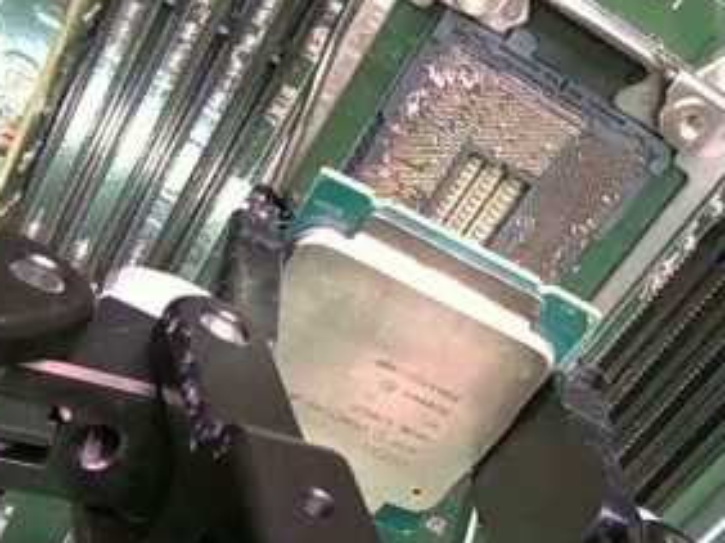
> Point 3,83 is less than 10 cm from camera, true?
No.
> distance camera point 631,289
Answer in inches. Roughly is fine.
Somewhere near 8 in.
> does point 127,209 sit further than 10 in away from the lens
No.
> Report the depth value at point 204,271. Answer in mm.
Close to 206 mm.
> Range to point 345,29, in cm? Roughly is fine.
The camera is 19 cm from point 345,29.
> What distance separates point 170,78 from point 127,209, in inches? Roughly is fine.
About 1 in, straight-line.
